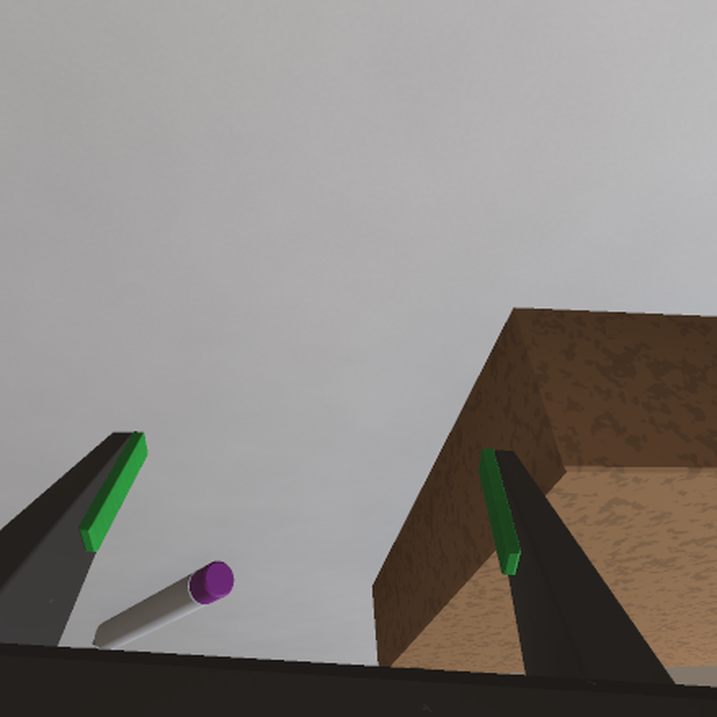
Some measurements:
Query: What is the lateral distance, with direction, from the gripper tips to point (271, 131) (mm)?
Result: left: 6 mm
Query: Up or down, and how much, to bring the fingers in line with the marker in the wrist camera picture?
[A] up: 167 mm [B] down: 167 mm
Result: B
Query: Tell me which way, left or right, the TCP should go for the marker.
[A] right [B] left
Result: B
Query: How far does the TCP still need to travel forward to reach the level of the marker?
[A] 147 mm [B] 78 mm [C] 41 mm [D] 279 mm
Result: B
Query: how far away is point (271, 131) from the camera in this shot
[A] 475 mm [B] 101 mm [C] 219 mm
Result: B
